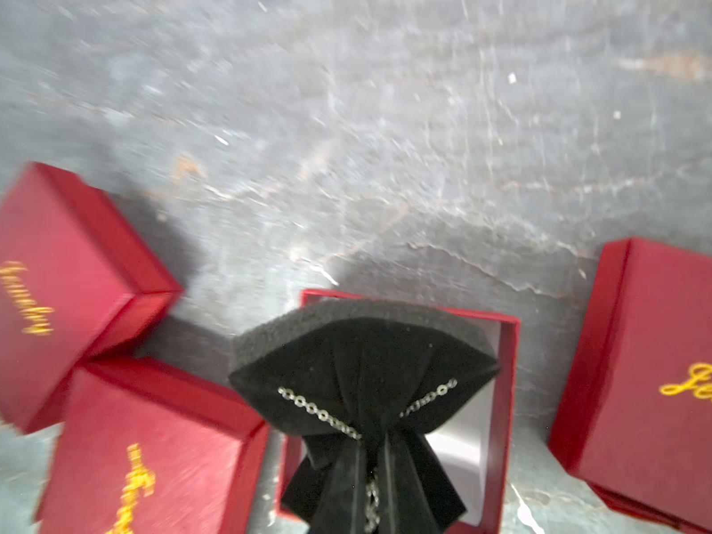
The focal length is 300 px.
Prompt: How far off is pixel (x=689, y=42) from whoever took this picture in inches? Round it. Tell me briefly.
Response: The depth is 5 inches.

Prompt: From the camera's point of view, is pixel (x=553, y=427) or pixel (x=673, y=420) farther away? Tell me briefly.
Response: I'd go with pixel (x=553, y=427).

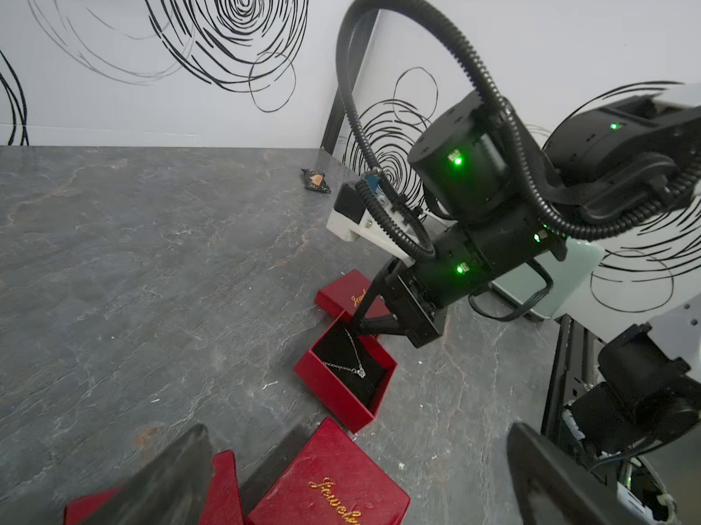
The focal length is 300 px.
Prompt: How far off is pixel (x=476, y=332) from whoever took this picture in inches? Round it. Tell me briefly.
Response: The depth is 19 inches.

